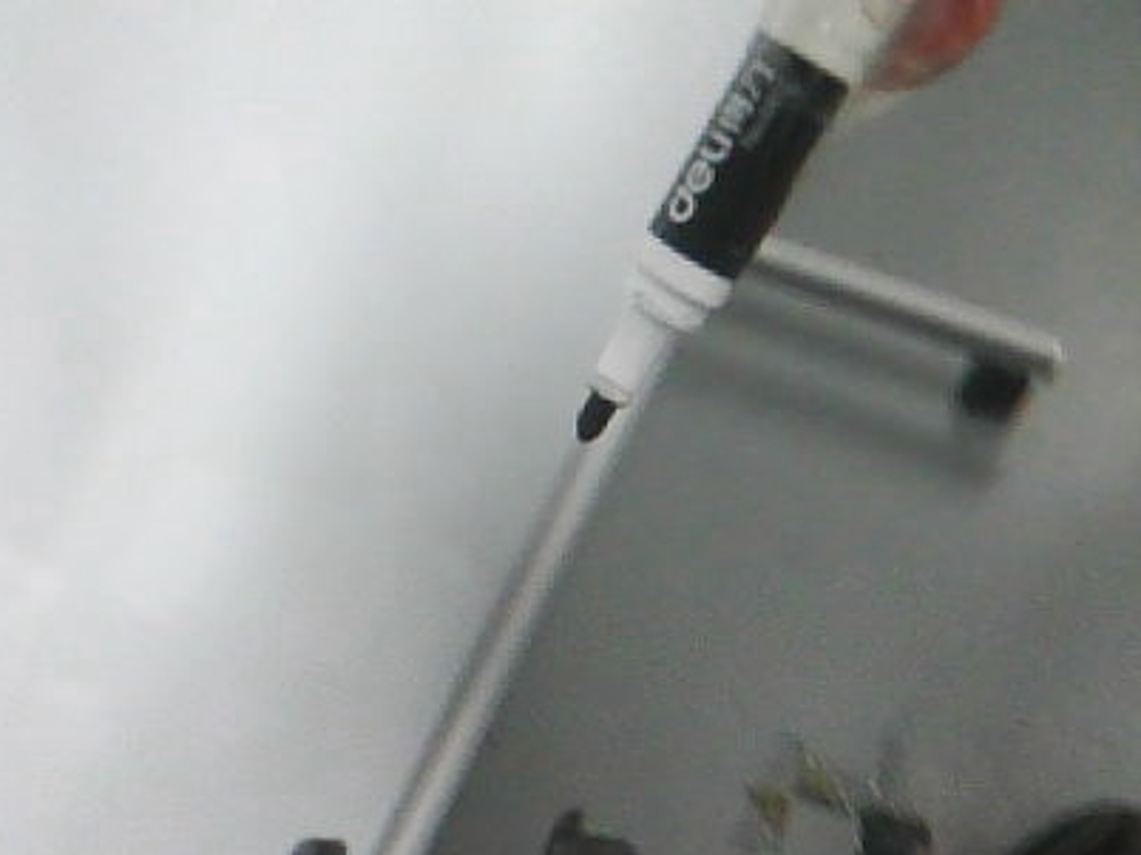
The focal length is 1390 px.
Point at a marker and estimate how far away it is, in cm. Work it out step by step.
Pixel: (813, 49)
Opposite edges: (678, 176), (764, 232)
Span in pixels = √((764 − 678)² + (232 − 176)²) = 103 px
Actual span ≈ 1.4 cm
Distance from the camera = focal length × actual span / span in pixels = 1390 × 1.4 / 103 = 18.9 cm
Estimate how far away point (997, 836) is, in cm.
105.6
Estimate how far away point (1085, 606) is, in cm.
111.8
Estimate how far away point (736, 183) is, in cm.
18.2
